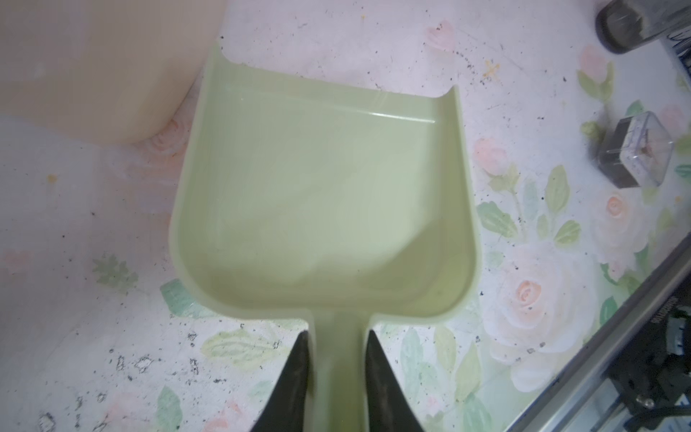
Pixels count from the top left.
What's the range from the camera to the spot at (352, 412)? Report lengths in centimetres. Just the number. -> 7.4
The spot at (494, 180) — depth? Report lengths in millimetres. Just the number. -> 254
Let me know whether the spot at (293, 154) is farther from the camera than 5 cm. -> Yes
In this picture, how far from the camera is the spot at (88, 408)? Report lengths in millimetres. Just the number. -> 179
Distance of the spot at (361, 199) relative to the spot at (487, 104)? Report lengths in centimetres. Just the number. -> 22.6
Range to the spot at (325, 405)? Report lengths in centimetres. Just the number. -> 7.4
